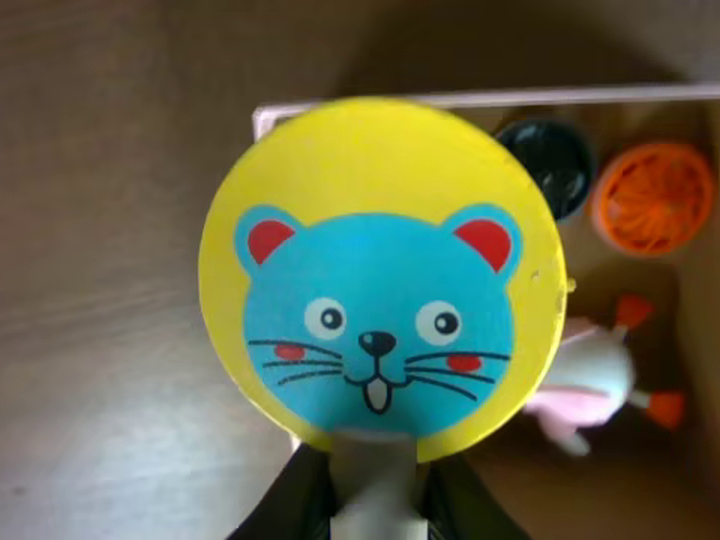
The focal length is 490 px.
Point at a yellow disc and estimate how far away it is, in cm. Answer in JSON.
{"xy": [384, 269], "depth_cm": 7.0}
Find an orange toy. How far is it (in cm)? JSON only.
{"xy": [654, 194], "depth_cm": 21.9}
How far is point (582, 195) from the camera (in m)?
0.22
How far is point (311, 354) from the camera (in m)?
0.08
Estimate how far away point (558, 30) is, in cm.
22.2
